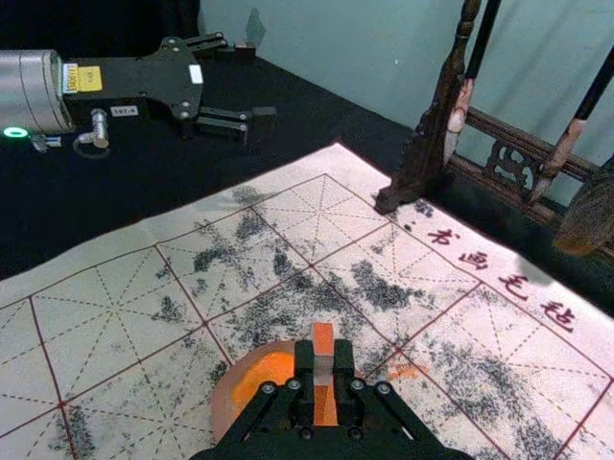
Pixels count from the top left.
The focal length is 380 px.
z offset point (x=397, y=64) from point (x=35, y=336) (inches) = 8.4
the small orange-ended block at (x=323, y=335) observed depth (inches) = 6.0
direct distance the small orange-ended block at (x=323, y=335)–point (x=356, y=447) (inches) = 2.2
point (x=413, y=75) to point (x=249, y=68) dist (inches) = 12.4
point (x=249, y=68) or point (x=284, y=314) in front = point (x=284, y=314)
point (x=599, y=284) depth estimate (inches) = 12.0
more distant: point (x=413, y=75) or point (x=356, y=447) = point (x=413, y=75)
